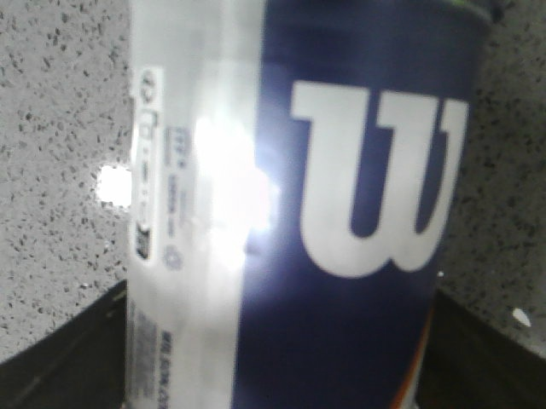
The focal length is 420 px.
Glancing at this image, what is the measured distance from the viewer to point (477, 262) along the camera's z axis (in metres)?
0.139

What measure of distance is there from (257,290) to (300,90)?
0.107 ft

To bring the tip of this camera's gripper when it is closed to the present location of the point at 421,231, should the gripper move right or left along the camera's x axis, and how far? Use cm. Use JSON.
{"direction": "right", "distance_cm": 2.4}

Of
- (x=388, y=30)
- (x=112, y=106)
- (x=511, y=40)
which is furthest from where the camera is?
(x=112, y=106)

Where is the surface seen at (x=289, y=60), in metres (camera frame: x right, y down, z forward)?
(0.003, -0.020, 0.061)

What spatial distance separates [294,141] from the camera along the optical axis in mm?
64

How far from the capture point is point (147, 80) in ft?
0.234

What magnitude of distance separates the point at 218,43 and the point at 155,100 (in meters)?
0.016

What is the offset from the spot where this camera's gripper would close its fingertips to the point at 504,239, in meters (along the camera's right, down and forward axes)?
(0.072, -0.017, 0.020)

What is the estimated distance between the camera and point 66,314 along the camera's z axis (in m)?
0.164

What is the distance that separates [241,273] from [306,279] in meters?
0.011

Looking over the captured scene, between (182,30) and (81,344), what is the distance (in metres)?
0.060

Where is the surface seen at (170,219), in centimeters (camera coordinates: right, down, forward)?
(-1.7, 0.4, 7.3)

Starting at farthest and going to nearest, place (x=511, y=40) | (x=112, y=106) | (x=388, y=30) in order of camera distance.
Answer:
(x=112, y=106) > (x=511, y=40) > (x=388, y=30)

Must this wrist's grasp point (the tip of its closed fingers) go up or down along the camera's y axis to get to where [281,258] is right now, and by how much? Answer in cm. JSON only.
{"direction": "up", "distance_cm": 2.2}

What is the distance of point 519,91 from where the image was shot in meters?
0.127

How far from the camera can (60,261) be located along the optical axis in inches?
6.29

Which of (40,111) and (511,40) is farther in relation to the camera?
(40,111)

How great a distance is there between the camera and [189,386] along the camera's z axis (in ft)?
0.254

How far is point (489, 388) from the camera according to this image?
7.1 cm

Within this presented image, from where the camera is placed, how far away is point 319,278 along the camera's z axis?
6.9 cm

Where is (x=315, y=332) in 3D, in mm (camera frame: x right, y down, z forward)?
(8, 23, 71)

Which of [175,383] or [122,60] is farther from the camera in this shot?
[122,60]

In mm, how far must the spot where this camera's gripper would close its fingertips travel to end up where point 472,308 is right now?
70

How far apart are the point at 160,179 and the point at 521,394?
0.066 meters

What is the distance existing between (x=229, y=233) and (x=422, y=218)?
0.035 meters

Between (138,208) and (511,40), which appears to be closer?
(138,208)
